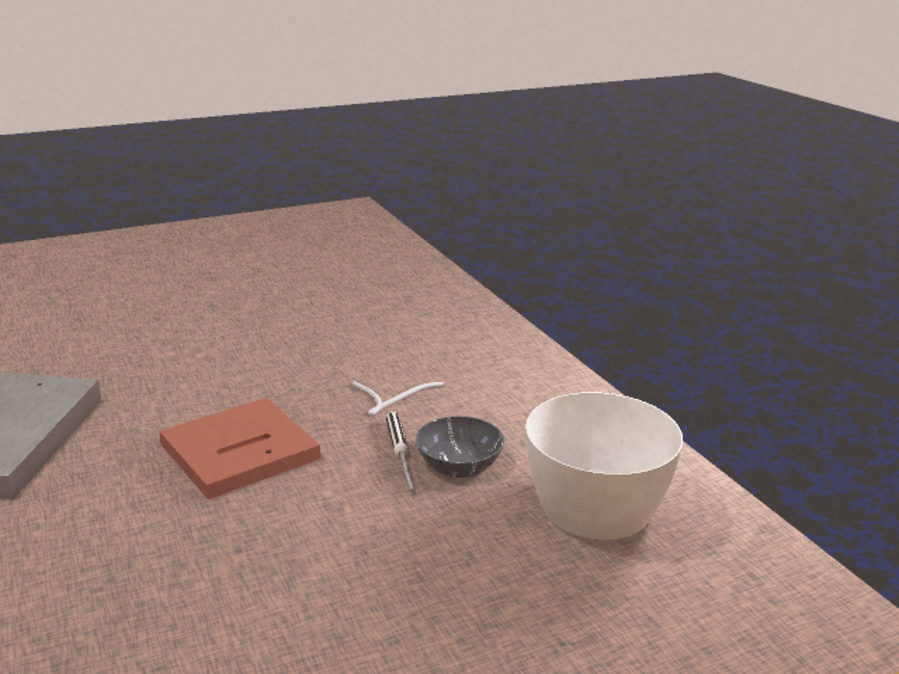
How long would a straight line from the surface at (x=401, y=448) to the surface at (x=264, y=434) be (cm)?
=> 15cm.
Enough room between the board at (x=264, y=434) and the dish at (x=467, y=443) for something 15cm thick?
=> Nope.
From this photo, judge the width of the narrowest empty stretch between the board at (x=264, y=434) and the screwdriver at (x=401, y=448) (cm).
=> 8cm.
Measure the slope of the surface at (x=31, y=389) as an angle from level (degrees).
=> 1 deg.
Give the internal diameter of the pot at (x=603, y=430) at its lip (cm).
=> 15cm.
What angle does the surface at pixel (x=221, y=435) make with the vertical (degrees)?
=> 90 deg.
